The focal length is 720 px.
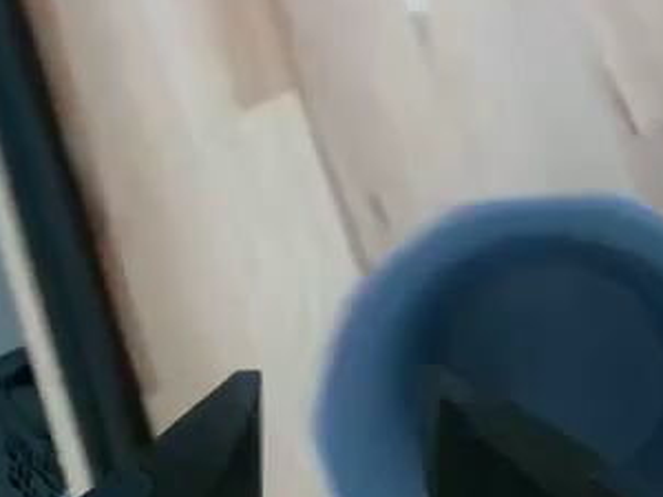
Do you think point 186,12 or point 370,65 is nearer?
point 370,65

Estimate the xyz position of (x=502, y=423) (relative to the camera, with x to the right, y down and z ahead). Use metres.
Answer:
(0.020, 0.021, 0.086)

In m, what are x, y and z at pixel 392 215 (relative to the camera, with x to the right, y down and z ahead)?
(0.020, -0.011, 0.245)

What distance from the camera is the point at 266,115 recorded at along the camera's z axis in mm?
259

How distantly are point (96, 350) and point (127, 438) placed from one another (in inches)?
1.41

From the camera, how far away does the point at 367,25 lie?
24.8 cm

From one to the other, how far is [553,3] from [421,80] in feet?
0.150

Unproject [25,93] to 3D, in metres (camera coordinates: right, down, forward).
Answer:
(-0.122, -0.062, 0.277)

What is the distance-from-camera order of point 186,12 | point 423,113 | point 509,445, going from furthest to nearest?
point 186,12, point 423,113, point 509,445

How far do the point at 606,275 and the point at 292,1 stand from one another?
14.0 centimetres

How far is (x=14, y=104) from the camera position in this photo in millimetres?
275

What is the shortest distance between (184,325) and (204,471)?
0.202 metres

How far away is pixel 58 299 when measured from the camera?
26.7 centimetres

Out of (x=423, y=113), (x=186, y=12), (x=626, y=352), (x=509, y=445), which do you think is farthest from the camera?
(x=186, y=12)

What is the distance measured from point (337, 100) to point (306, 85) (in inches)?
0.52

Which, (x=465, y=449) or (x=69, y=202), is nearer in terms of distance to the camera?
(x=465, y=449)

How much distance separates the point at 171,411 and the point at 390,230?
108mm

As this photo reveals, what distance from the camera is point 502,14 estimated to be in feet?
0.772

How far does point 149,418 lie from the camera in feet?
0.888

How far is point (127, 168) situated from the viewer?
10.83 inches

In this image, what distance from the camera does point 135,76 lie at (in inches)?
10.81

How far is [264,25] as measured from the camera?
0.259 meters

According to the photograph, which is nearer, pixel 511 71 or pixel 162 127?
pixel 511 71
